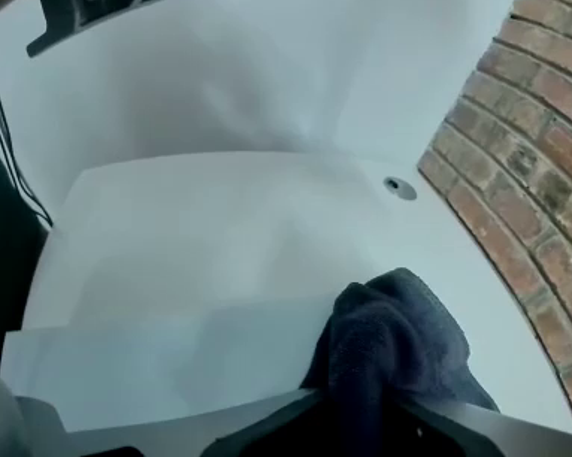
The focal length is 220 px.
**Question:** please estimate depth for the bunched dark cloth @ (390, 335)
(in mm) Return JSON.
**Answer:** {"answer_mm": 93}

**Question:** When you look at this photo, can you tell me which of the two, the spot at pixel (260, 238) or the spot at pixel (233, 278), is positioned farther away from the camera that took it? Return JSON.
**Answer:** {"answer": "spot at pixel (260, 238)"}

**Question:** The spot at pixel (360, 338) is it farther from camera than the spot at pixel (259, 166)? Return JSON.
**Answer:** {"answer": false}

**Question:** At what distance from the camera does the spot at pixel (508, 182) appear in mm? Return JSON.
**Answer:** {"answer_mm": 246}

**Question:** Need depth of the spot at pixel (211, 157) from the camera. (in mm) Return JSON.
**Answer:** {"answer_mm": 358}

**Question:** I want to know how far the bunched dark cloth @ (390, 335) is from the spot at pixel (360, 338). (in mm) Return JSON.
**Answer:** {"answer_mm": 16}

**Question:** What's the distance from my viewpoint to the spot at pixel (308, 203) in mm? Return JSON.
**Answer:** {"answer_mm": 303}

**Question:** Using depth, how far is the spot at pixel (211, 157) from the spot at pixel (259, 166) in mm? Return JSON.
**Answer:** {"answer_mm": 75}

